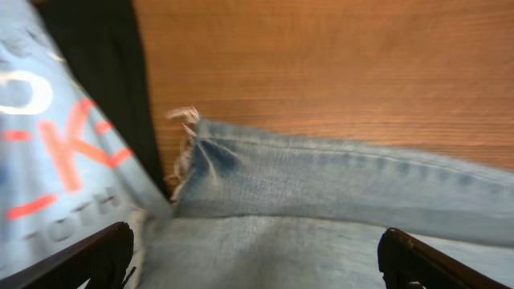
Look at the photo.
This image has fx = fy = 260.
Before grasping the jeans at pixel (291, 201), should you move the gripper right? True or false?

true

How far forward until the jaws are level with the jeans at pixel (291, 201)?

around 3.5 inches

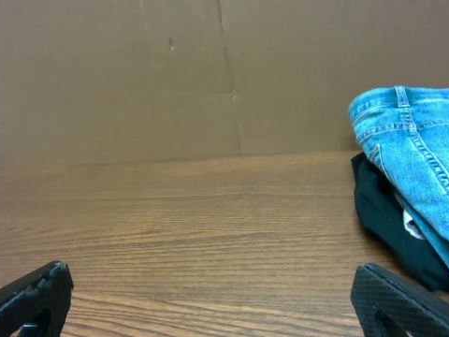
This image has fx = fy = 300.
Before grasping the jeans at pixel (435, 132), should you move the gripper right? True or false?

true

How far forward until the jaws are level with the jeans at pixel (435, 132)?

around 10.6 inches

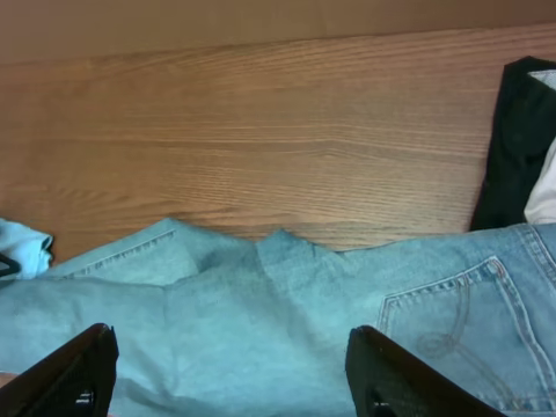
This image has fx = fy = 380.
How far forward until the jaws are level with the jeans at pixel (232, 312)?

around 10.8 inches

